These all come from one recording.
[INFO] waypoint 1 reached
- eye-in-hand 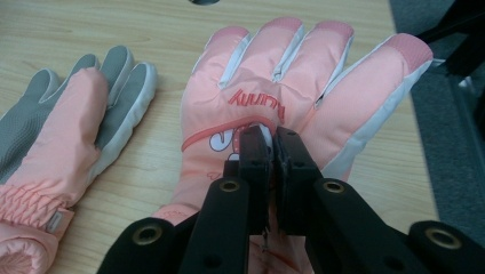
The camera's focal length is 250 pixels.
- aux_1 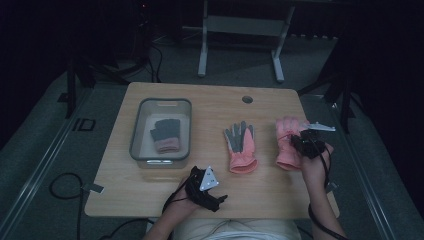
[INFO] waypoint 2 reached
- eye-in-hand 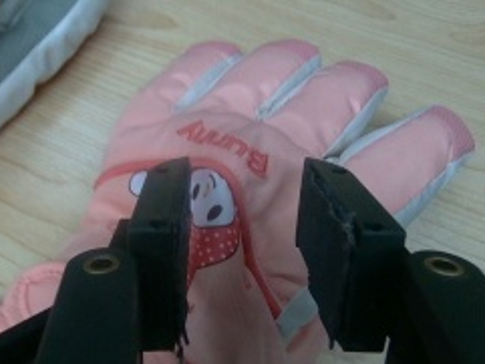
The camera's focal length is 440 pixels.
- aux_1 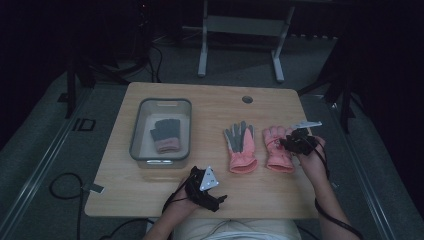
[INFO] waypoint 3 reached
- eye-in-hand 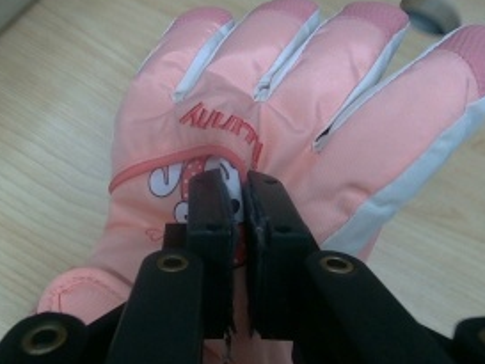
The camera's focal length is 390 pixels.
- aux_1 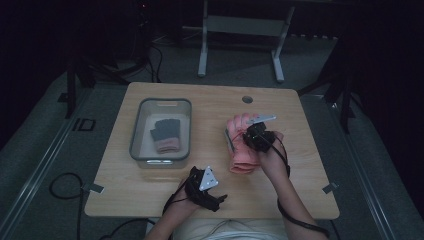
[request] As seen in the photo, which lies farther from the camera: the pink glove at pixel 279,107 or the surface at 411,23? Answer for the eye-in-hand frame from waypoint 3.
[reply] I'd go with the surface at 411,23.
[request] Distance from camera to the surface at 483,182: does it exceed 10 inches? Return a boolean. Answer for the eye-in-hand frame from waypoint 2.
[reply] False
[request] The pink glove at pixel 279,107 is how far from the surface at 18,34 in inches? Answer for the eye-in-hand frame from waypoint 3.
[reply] Around 8.5 inches.
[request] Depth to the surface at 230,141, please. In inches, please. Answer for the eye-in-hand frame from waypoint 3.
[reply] I'd say 4.6 inches.
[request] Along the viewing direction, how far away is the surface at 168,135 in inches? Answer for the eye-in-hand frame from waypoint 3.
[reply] The camera is 5.0 inches from the surface at 168,135.
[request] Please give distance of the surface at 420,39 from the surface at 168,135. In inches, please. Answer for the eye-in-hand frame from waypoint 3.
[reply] It comes to 10.5 inches.
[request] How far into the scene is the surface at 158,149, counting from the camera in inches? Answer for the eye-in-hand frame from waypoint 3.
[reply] The depth is 4.9 inches.
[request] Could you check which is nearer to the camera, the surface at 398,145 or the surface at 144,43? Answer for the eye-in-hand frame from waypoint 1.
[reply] The closer one is the surface at 398,145.
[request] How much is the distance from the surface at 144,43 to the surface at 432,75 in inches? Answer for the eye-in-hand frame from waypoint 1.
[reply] About 48.7 inches, straight-line.
